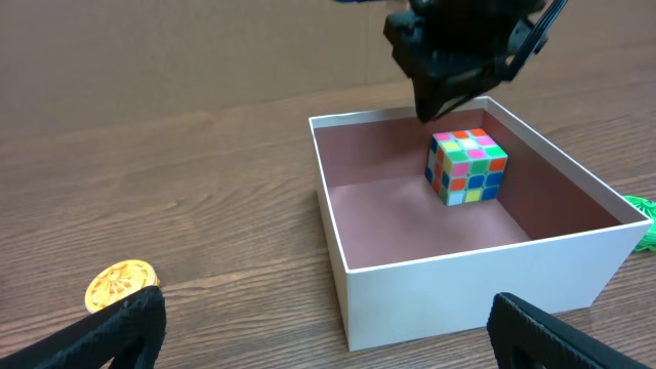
Would a person facing the camera need to reach to their left to get the many-coloured puzzle cube near 467,159?
Answer:
yes
Would nudging the camera leftward bring the many-coloured puzzle cube near 467,159 closer to the middle of the view?
Answer:
no
